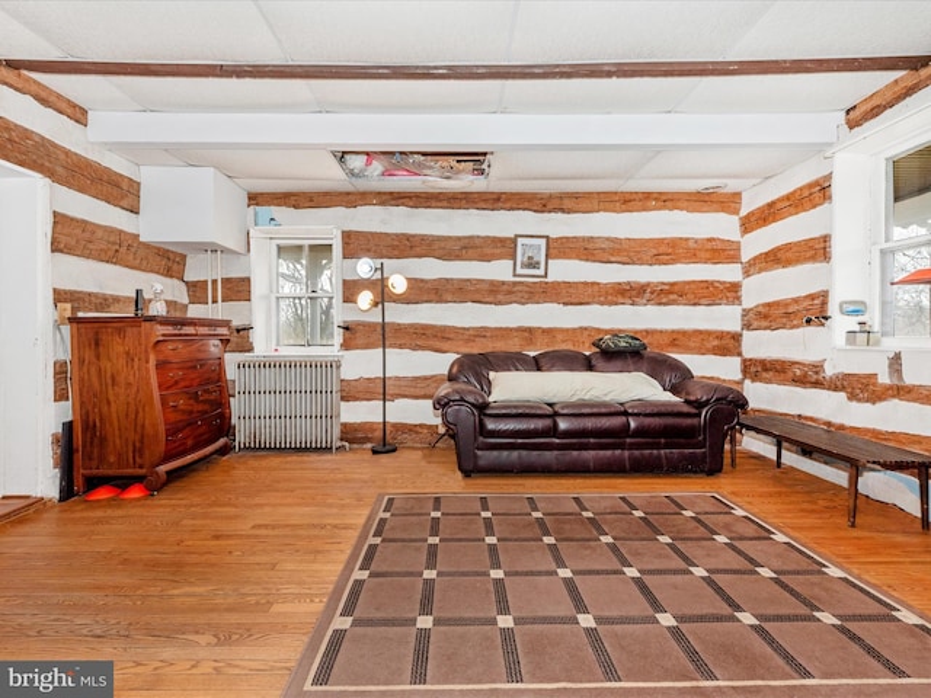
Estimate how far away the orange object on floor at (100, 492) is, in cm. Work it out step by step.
Endpoints: (84, 497), (120, 489)
Actual size ~ 23.6 cm
Apparent size = sqrt((120 - 84)**2 + (497 - 489)**2) = 37 px
Focal length ~ 510 px
Depth = focal length * actual size / apparent size = 510 * 23.6 / 37 = 325.3 cm
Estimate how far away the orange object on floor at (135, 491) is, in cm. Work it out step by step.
Endpoints: (119, 495), (150, 491)
Actual size ~ 20.4 cm
Apparent size = sqrt((150 - 119)**2 + (495 - 491)**2) = 31 px
Depth = focal length * actual size / apparent size = 510 * 20.4 / 31 = 335.6 cm
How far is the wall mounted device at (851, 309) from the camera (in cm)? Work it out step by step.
Endpoints: (838, 308), (867, 308)
Actual size ~ 19.1 cm
Apparent size = 867 - 838 = 29 px
Depth = focal length * actual size / apparent size = 510 * 19.1 / 29 = 335.9 cm
